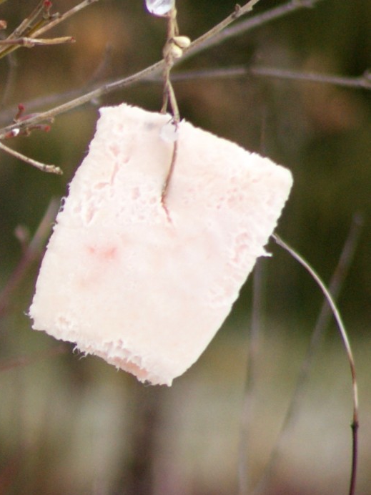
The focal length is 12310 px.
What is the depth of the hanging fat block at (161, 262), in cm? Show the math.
Edges: (208, 131), (109, 364)
True size ≈ 12.1 cm
Apparent size = sqrt((208 - 109)^2 + (364 - 131)^2) = 253 px
Distance = focal length * true size / apparent size = 12310 * 12.1 / 253 = 588.7 cm
